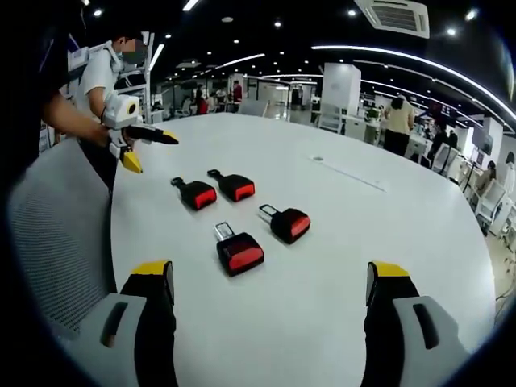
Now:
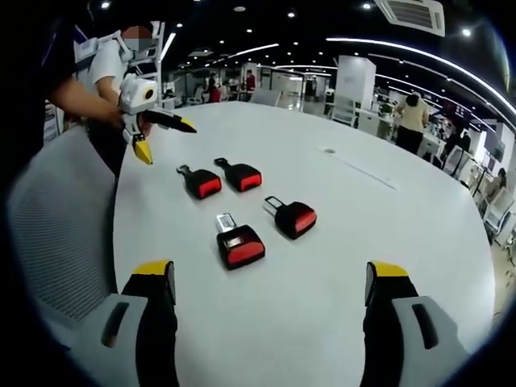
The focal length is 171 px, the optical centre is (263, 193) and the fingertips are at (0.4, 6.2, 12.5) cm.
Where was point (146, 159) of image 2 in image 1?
[135, 168]
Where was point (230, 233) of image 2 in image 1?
[229, 241]
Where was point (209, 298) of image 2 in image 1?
[212, 304]
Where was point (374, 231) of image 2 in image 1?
[366, 234]
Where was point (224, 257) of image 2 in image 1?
[225, 264]
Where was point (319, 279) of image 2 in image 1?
[317, 280]
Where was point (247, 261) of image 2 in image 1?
[248, 267]
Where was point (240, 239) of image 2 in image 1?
[240, 246]
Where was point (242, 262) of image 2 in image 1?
[242, 268]
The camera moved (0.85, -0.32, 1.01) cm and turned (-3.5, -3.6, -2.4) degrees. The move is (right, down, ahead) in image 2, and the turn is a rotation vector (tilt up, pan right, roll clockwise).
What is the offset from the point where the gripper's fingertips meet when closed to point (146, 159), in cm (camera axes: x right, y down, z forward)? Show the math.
In image 1: (135, 168)
Lens distortion: too large to triangulate
Depth by eye ≈ 24.2 cm
Right of the camera ≈ -20.2 cm
Down from the camera ≈ -5.9 cm
From the fingertips = (right, down, depth) − fingertips = (-20.2, -5.9, 24.2) − (0.4, 6.2, 12.5) = (-20.6, -12.1, 11.7) cm
Between the fingers? no
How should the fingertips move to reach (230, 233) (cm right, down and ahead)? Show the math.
In image 1: (229, 241)
Lens distortion: small
Without the rotation = (229, 241) rotated by (3.5, 3.6, 2.4) degrees = (239, 228)
Disparity in x = 239 − 230 = 9 px, too small to triangulate
Depth by eye ≈ 20.3 cm
Right of the camera ≈ -4.1 cm
Down from the camera ≈ 4.9 cm
From the fingertips = (right, down, depth) − fingertips = (-4.1, 4.9, 20.3) − (0.4, 6.2, 12.5) = (-4.5, -1.3, 7.8) cm
Between the fingers? no
